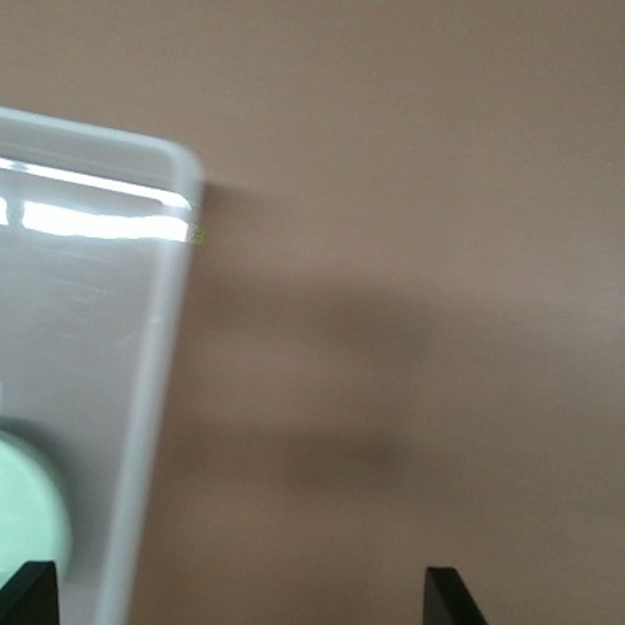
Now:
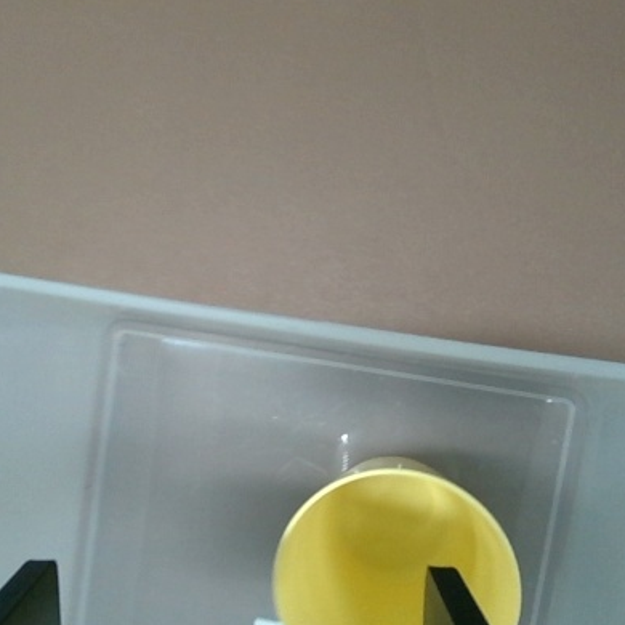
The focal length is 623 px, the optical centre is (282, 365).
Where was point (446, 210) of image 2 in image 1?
[73, 44]
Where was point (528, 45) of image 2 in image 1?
out of view
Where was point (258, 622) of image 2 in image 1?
out of view
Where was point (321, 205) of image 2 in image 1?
out of view
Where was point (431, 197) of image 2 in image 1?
[62, 32]
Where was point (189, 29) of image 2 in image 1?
out of view
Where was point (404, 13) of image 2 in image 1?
out of view
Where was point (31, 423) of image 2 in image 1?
out of view
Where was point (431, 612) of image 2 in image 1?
on the gripper
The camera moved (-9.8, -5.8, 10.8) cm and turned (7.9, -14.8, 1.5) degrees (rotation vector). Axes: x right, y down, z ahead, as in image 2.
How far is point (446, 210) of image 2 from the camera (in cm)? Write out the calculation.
In image 1: (73, 44)
Lens distortion: small
Without the rotation = (73, 44) rotated by (-7.9, 14.8, -1.5) degrees = (242, 162)
Parallax in x = 242 - 446 = -204 px
Pixels from centre = 242 - 282 = -40 px
Depth = (focal length * move right - pixels from centre * move ahead) / parallax = (623 * (-9.8) - (-40) * 10.8) / (-204) = (-6105.4 - (-432)) / (-204) = -5673.4 / (-204) = 27.8 cm
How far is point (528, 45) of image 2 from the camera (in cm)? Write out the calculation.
In image 1: out of view, so can't triangulate
Estimated depth: about 26.7 cm
